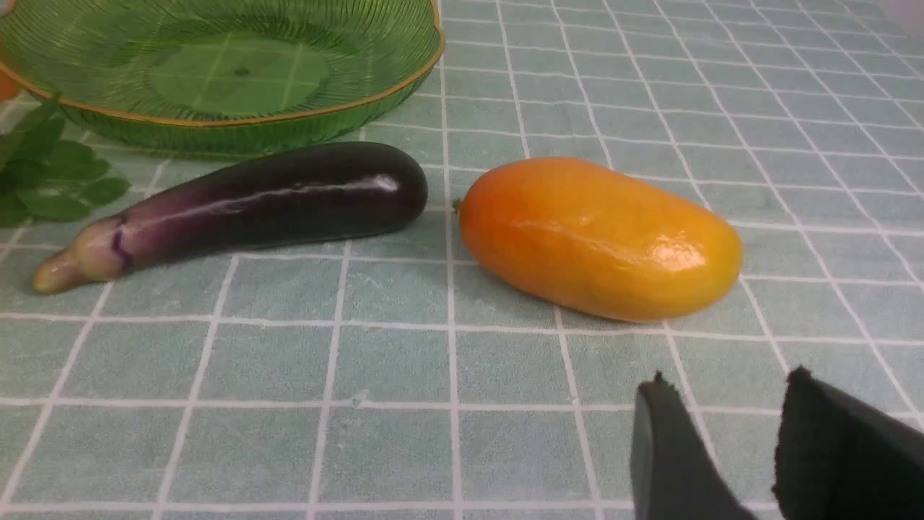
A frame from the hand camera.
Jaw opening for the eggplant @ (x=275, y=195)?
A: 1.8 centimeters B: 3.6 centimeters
B
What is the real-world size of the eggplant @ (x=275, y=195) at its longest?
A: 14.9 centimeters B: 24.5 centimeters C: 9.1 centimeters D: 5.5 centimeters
A
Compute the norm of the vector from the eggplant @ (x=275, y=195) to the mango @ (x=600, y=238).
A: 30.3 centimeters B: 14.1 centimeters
B
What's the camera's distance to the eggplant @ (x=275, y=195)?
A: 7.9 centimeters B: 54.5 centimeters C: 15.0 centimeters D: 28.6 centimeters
D
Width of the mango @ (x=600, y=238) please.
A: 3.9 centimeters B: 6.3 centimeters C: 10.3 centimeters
B
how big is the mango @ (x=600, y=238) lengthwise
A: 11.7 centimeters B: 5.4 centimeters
A
